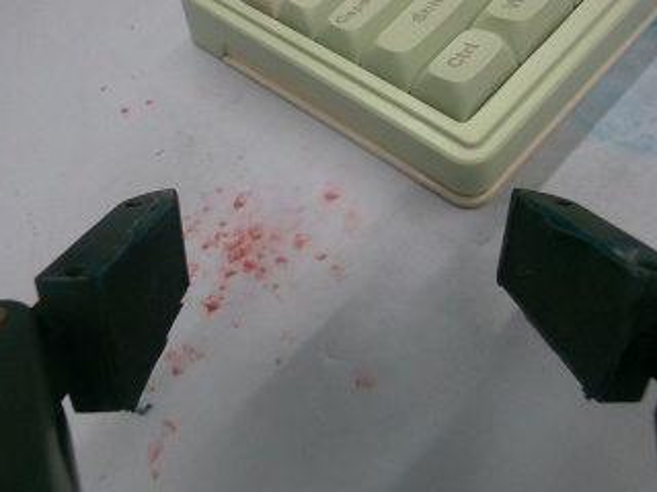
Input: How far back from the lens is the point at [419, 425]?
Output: Approximately 10.7 centimeters.
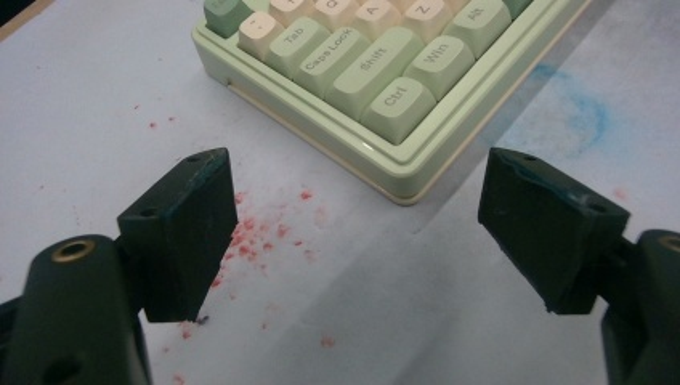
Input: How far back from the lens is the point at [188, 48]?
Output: Approximately 22.0 centimeters.
